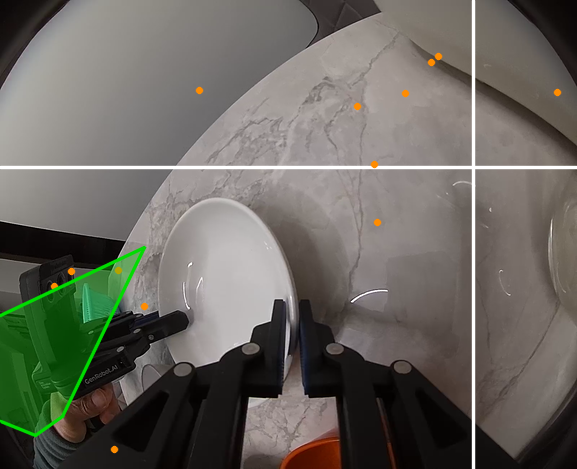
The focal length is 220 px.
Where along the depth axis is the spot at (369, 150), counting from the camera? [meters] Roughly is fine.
Maybe 0.14 m.

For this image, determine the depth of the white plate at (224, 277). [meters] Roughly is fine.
0.17 m, roughly.

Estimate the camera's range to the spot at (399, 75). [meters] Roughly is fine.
Estimated at 0.13 m.

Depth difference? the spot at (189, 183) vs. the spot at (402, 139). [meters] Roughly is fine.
by 0.14 m

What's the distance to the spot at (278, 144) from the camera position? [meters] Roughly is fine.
Estimated at 0.19 m.

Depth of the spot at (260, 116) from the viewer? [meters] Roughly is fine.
Approximately 0.21 m.

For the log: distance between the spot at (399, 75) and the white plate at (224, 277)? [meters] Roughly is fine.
Roughly 0.23 m.

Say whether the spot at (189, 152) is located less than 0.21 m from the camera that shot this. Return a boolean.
False

